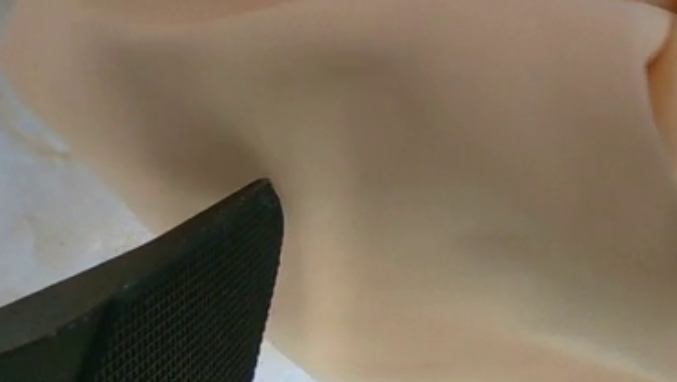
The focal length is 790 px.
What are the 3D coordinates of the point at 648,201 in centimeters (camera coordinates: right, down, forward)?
(5.9, 0.2, 14.2)

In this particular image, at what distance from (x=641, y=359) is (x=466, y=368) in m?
0.04

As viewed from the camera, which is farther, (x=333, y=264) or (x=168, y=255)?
(x=333, y=264)

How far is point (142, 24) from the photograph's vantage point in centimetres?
14.8

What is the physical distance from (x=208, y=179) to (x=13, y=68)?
0.04 metres

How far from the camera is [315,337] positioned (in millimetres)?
168

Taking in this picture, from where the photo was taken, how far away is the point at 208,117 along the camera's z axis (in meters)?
0.15

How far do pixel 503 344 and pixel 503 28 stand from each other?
6.5 cm

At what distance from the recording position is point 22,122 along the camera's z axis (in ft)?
0.66

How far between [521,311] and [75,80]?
9.3cm

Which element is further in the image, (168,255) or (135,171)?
(135,171)

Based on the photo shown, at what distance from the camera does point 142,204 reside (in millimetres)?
163

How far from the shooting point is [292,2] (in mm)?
143

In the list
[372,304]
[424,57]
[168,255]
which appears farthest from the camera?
[372,304]

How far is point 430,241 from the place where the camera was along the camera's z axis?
0.495 ft

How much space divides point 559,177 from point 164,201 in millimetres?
75

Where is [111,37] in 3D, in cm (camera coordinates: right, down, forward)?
(-3.9, -2.8, 14.8)

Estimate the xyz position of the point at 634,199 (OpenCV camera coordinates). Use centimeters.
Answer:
(5.6, 0.2, 14.3)

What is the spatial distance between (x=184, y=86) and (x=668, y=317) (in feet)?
0.33

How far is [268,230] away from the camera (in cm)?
14.6

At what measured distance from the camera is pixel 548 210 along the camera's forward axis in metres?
0.14

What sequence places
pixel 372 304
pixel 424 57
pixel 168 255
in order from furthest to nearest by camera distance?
pixel 372 304 > pixel 424 57 > pixel 168 255
